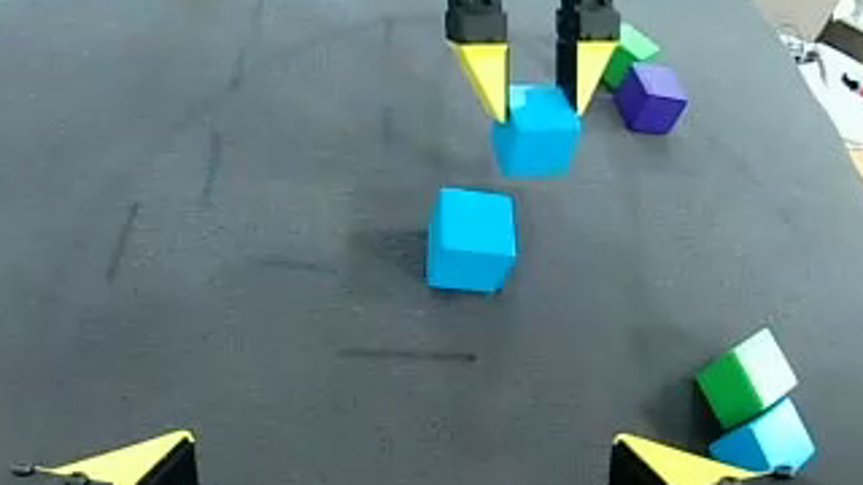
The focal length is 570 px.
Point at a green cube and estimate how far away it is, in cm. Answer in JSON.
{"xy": [748, 378], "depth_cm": 20.1}
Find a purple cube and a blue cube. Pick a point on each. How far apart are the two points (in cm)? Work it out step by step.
Purple cube: pixel (653, 101), depth ~ 29.8 cm
Blue cube: pixel (473, 230), depth ~ 22.2 cm
Gap in the image plane ~ 13.9 cm
Depth gap = 29.8 - 22.2 = 7.6 cm
Straight-line distance = sqrt(gap in the image plane**2 + depth gap**2) = sqrt(13.9**2 + 7.6**2) = 15.8 cm
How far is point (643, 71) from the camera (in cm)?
30.6
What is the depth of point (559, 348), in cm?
23.0
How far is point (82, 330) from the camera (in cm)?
20.2
